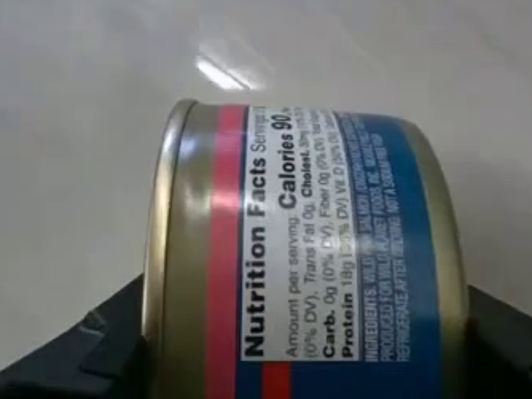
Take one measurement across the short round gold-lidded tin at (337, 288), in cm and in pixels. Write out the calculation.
Actual span: about 4.5 cm
Opposite edges: (145, 288), (464, 288)
Span in pixels = 464 - 145 = 319 px
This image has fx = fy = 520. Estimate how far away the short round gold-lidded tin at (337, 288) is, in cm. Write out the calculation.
Depth = focal length * actual span / span in pixels = 520 * 4.5 / 319 = 7.3 cm
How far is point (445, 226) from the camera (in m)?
0.079
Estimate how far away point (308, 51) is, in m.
0.199
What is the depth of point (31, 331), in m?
0.243
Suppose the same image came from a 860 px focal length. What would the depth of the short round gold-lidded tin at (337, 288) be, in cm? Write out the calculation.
Depth = focal length * actual span / span in pixels = 860 * 4.5 / 319 = 12.1 cm
